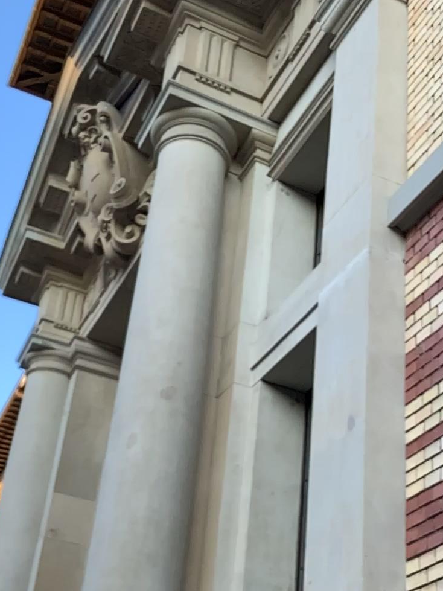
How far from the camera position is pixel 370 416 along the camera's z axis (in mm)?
4741

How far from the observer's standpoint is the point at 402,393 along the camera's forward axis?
187 inches

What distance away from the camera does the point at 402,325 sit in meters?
4.97

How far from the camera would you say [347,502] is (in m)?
4.54
